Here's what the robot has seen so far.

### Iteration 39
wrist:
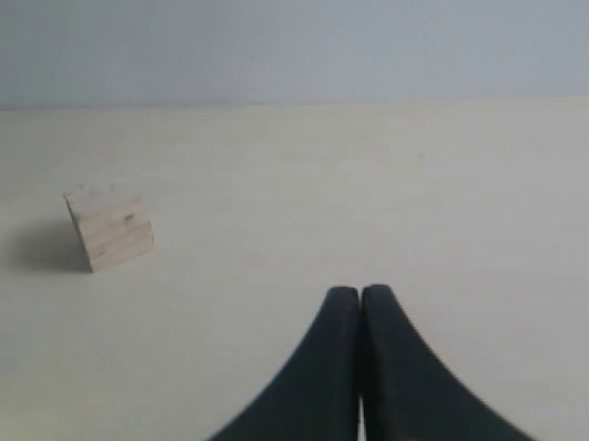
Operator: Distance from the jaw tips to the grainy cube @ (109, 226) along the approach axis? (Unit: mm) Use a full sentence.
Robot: The fingertips would come level with the grainy cube @ (109, 226) after a forward move of 283 millimetres.

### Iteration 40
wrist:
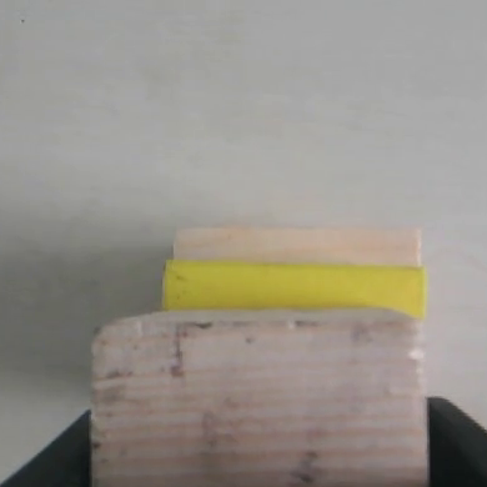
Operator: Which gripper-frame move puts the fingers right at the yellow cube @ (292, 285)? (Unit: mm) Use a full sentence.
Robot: Your fingertips get to the yellow cube @ (292, 285) if you move the hand 6 millimetres right, 21 millimetres up and 32 millimetres forward.
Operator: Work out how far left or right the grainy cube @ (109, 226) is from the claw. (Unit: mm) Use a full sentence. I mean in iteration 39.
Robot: The lateral move that lines the hand up with the grainy cube @ (109, 226) is 184 millimetres left.
